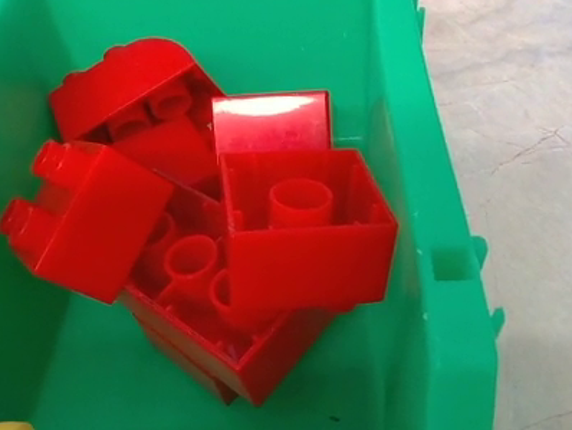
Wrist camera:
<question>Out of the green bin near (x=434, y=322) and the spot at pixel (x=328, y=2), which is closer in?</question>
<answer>the green bin near (x=434, y=322)</answer>
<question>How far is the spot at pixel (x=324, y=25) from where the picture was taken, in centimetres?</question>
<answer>Estimated at 18 centimetres.</answer>
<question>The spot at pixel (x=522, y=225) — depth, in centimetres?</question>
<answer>It's 19 centimetres away.</answer>
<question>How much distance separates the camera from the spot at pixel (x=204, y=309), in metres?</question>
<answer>0.13 metres from the camera.</answer>
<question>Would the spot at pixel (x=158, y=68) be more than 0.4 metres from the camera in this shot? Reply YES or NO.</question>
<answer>NO</answer>
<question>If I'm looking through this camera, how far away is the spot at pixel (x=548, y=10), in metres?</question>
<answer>The spot at pixel (x=548, y=10) sits about 0.27 metres away.</answer>
